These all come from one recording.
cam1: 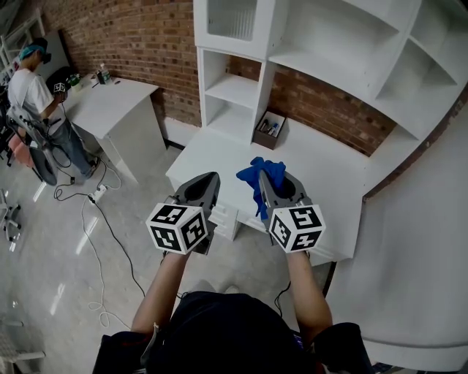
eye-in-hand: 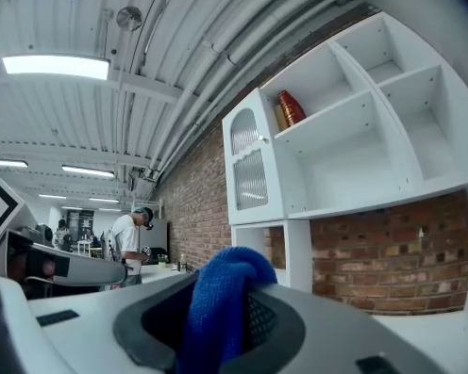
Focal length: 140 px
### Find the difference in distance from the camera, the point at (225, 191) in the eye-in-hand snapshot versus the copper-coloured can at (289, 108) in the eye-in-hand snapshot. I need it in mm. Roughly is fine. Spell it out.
Six hundred sixty millimetres

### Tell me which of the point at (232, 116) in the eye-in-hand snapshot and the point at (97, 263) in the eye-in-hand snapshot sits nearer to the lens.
The point at (97, 263) in the eye-in-hand snapshot

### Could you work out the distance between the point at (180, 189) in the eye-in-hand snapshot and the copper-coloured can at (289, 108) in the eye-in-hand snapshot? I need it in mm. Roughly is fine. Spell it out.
One thousand nine hundred sixty-four millimetres

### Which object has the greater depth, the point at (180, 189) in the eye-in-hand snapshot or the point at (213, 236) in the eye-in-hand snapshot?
The point at (180, 189) in the eye-in-hand snapshot

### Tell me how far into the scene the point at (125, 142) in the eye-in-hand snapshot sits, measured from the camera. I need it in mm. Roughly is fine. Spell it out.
Two thousand two hundred seventy-nine millimetres

